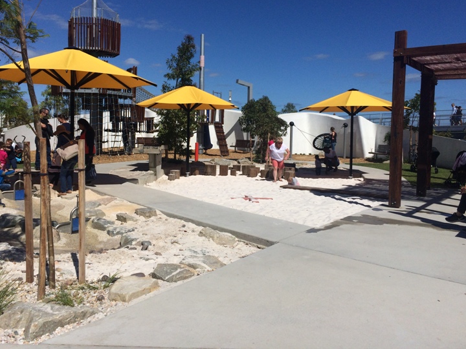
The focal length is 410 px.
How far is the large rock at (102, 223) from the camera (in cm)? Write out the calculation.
Endpoints: (92, 219), (113, 224)
Physical span ≈ 35.1 cm
Span in the image = √((113 - 92)² + (224 - 219)²) = 22 px
Distance from the camera = focal length · physical span / span in the image = 410 · 35.1 / 22 = 654.1 cm
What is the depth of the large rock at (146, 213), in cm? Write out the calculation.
Endpoints: (135, 212), (156, 212)
Physical span ≈ 37.8 cm
Span in the image = 156 - 135 = 21 px
Distance from the camera = focal length · physical span / span in the image = 410 · 37.8 / 21 = 738.0 cm
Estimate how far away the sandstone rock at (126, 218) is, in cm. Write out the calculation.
Endpoints: (116, 217), (137, 218)
Physical span ≈ 35.2 cm
Span in the image = √((137 - 116)² + (218 - 217)²) = 21 px
Distance from the camera = focal length · physical span / span in the image = 410 · 35.2 / 21 = 687.2 cm
